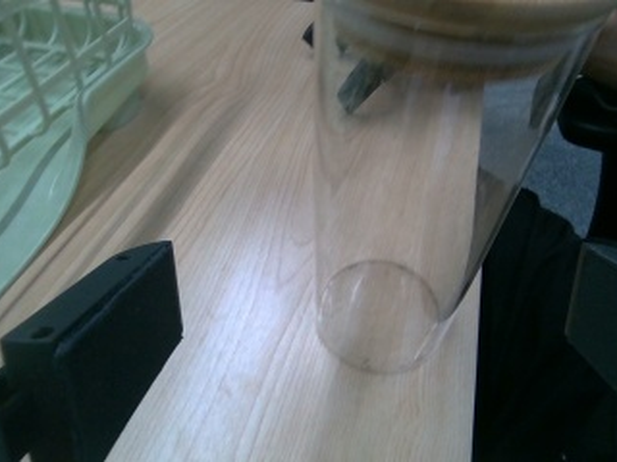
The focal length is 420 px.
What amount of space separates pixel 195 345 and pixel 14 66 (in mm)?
253

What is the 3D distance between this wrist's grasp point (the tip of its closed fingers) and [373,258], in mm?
16

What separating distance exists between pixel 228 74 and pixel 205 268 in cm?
20.3

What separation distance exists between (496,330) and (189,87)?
29.9cm

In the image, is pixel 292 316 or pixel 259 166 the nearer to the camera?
pixel 292 316

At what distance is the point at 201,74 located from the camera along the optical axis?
35.8 centimetres

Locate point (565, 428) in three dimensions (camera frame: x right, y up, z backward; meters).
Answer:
(0.153, -0.117, -0.236)

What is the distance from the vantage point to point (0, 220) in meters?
0.240

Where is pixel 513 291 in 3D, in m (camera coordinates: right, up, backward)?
(0.146, -0.043, -0.287)

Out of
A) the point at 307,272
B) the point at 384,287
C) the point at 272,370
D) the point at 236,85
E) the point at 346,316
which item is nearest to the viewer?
the point at 384,287

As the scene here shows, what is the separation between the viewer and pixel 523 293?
0.283 m

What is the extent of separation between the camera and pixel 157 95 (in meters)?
0.337

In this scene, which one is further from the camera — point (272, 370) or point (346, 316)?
point (272, 370)

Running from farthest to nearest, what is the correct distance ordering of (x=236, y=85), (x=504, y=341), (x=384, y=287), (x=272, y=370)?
(x=236, y=85) → (x=504, y=341) → (x=272, y=370) → (x=384, y=287)

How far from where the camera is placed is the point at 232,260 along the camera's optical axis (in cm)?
22.6

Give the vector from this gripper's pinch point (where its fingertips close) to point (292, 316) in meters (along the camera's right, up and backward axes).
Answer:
(-0.025, -0.034, -0.090)

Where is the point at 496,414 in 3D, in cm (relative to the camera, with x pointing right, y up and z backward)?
(12.3, -12.0, -26.4)

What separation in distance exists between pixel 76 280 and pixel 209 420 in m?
0.105

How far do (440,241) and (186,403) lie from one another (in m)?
0.128

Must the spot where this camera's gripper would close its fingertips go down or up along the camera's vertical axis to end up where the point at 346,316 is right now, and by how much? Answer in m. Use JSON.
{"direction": "down", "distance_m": 0.025}

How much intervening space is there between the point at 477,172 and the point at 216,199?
0.187m

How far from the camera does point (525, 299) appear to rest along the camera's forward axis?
0.921 ft

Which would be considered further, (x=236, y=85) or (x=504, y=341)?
(x=236, y=85)

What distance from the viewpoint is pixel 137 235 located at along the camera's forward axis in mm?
240

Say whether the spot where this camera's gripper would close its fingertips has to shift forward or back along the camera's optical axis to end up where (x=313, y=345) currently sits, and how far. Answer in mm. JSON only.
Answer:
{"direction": "forward", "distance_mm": 81}

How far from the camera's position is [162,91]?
34.1cm

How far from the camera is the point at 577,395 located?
23.8cm
